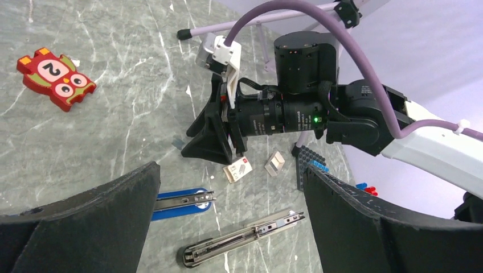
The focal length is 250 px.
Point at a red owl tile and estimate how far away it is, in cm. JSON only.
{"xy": [52, 78], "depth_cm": 28.8}
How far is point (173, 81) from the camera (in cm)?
43.7
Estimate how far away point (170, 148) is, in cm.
38.3
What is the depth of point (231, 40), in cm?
26.2
